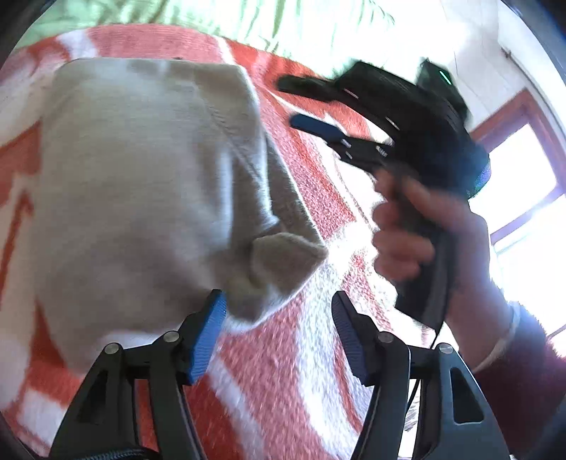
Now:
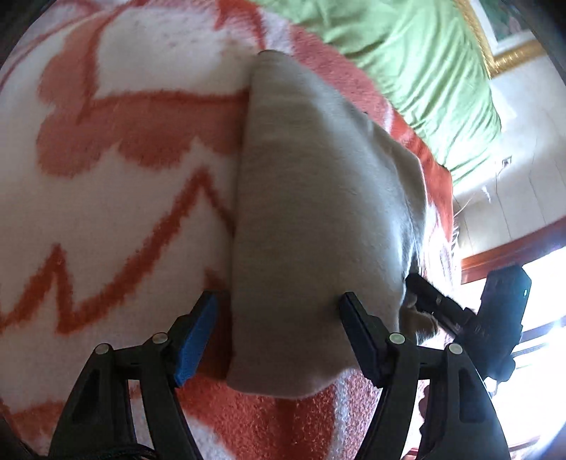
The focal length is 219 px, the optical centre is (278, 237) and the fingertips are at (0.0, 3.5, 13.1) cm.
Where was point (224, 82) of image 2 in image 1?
[30, 117]
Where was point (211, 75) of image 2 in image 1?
[19, 118]
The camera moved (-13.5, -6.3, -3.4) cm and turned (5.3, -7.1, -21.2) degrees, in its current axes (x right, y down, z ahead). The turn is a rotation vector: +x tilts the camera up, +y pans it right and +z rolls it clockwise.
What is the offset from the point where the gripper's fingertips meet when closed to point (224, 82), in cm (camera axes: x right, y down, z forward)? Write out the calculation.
Same point in image 1: (30, 117)
Lens distortion: too large to triangulate
Estimated depth ≈ 16.0 cm
Right of the camera ≈ -4.9 cm
Down from the camera ≈ -14.2 cm
Offset = (right, down, depth) - fingertips = (-4.9, -14.2, 16.0) - (0.0, 3.5, 13.1) = (-4.9, -17.7, 2.9) cm
Is that point where the fingertips would close? no
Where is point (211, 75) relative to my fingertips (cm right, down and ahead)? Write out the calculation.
Same point in image 1: (19, 118)
Lens distortion: too large to triangulate
Estimated depth ≈ 15.2 cm
Right of the camera ≈ -6.1 cm
Down from the camera ≈ -14.8 cm
Offset = (right, down, depth) - fingertips = (-6.1, -14.8, 15.2) - (0.0, 3.5, 13.1) = (-6.1, -18.3, 2.1) cm
Is that point where the fingertips would close? no
